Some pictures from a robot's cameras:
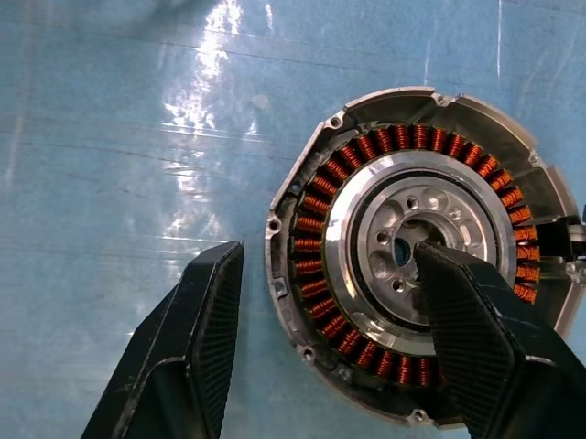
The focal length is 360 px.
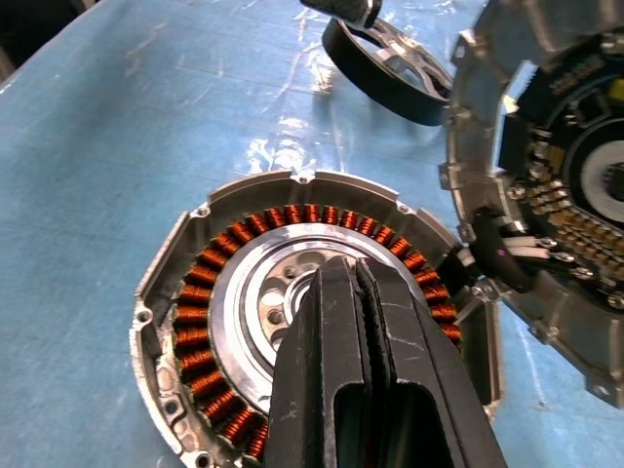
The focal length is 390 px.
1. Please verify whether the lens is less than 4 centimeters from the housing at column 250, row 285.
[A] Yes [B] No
B
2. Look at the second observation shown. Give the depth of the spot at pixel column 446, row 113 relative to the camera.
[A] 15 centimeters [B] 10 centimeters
B
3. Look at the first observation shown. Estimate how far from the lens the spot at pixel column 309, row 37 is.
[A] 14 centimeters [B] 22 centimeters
A
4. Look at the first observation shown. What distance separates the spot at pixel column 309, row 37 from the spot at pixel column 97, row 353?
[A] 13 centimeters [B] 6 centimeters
A
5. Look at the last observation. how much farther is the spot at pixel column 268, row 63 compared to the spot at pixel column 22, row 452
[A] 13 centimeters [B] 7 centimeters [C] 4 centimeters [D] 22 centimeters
A
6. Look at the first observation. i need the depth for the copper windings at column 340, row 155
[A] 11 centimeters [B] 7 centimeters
A
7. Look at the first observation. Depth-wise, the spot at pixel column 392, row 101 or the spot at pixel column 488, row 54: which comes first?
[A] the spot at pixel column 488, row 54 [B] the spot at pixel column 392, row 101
B
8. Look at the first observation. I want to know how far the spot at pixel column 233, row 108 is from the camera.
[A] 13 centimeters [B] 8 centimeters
A
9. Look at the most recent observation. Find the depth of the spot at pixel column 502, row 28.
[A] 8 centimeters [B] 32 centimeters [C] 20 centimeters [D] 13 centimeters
A
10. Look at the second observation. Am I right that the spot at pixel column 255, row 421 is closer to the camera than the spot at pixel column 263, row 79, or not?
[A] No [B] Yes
B
